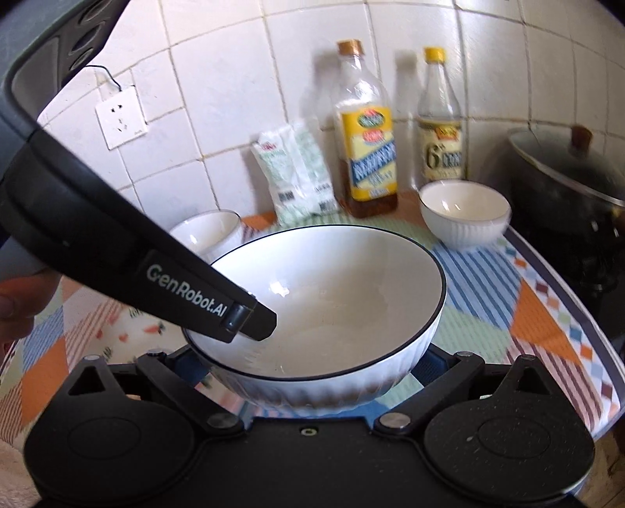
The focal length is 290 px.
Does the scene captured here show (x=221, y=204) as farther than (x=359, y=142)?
Yes

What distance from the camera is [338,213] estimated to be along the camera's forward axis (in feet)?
1.511

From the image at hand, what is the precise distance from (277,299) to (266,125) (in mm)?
354

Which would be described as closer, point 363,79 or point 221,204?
point 363,79

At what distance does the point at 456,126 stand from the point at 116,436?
18.12 inches

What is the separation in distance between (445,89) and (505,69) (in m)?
0.185

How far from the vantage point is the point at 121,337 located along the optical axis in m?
0.263

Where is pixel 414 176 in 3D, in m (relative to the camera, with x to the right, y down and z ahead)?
(0.183, -0.165, 0.473)

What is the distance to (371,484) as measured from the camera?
0.131 ft

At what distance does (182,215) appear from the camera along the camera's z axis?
503 millimetres

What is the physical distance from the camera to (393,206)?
1.430 ft

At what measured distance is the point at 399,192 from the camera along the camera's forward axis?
0.489 meters

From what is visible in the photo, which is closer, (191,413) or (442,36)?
(191,413)

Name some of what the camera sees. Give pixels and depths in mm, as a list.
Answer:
- vinegar bottle (441, 128): 349 mm
- oil bottle (367, 156): 379 mm
- white packet (296, 176): 413 mm

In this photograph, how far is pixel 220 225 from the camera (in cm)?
40.8

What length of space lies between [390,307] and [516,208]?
1.287 feet

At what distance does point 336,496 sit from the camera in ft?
0.124

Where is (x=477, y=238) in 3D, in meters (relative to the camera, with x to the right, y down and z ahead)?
(0.190, -0.035, 0.292)
